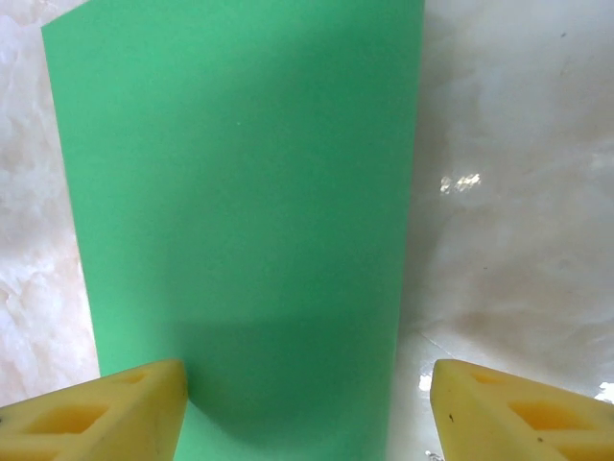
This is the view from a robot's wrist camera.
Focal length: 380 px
Which would the camera see as farther away: the spot at pixel x=39, y=123 or the spot at pixel x=59, y=370?
=> spot at pixel x=59, y=370
How far does the spot at pixel x=310, y=128 sit from the spot at pixel x=562, y=366, in centimeters?
=> 8.8
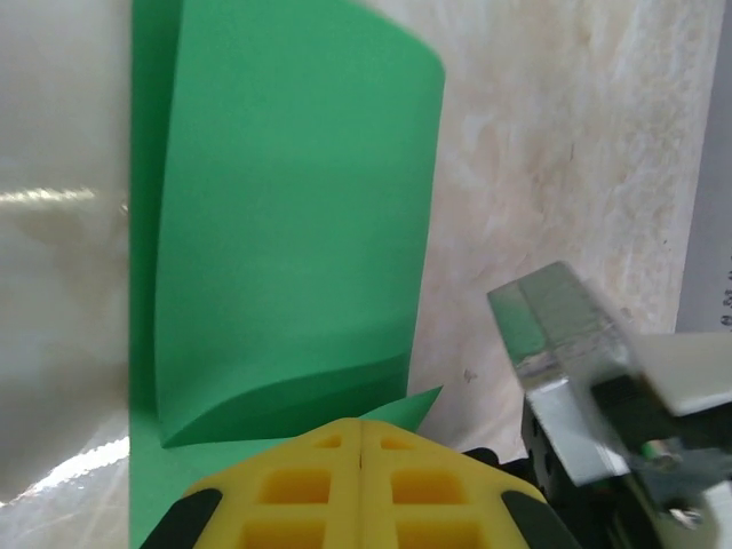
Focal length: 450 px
Which would the camera see as farther away: the spot at pixel x=462, y=63 or the spot at pixel x=342, y=108?
=> spot at pixel x=462, y=63
How far does the spot at pixel x=130, y=444 sit from the spot at pixel x=342, y=108, in centimeters?
=> 10.0
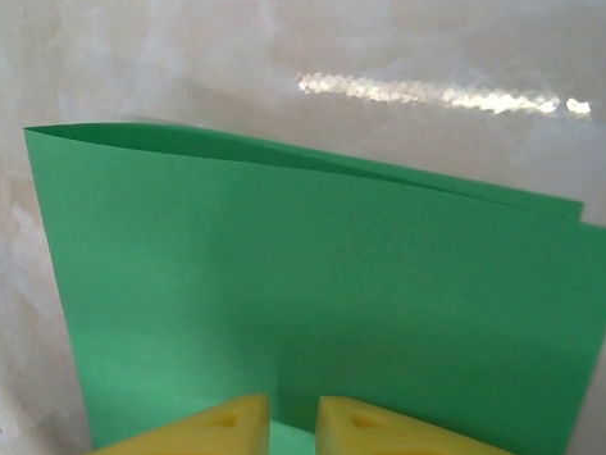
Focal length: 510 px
Which would the camera see as farther away: the spot at pixel x=18, y=53 or the spot at pixel x=386, y=9?
=> spot at pixel x=18, y=53
How far does the spot at pixel x=18, y=53 sit from the spot at pixel x=105, y=96, in centimeters?
=> 3.2
